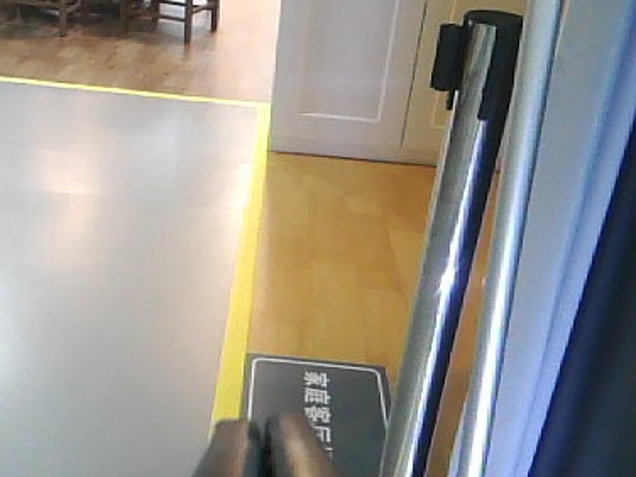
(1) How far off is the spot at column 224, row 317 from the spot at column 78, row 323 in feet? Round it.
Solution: 1 ft.
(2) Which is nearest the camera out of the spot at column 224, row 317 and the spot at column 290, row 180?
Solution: The spot at column 224, row 317.
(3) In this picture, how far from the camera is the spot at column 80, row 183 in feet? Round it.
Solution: 9 ft.
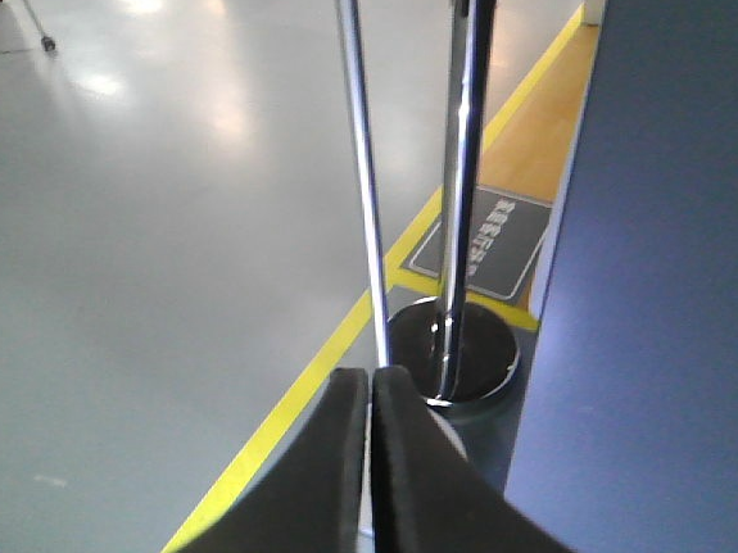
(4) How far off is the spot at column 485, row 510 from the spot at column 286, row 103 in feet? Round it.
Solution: 8 ft.
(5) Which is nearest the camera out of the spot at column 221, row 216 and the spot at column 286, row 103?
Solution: The spot at column 221, row 216.
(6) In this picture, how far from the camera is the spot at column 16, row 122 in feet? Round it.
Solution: 7 ft.
